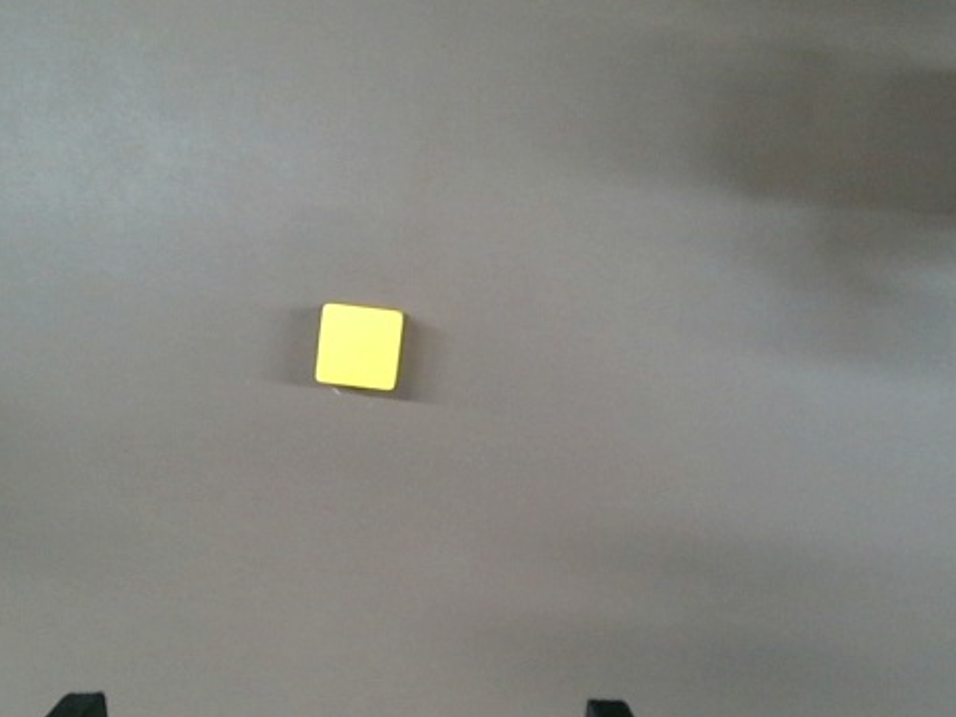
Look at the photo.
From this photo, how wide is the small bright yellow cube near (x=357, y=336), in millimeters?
about 51 millimeters

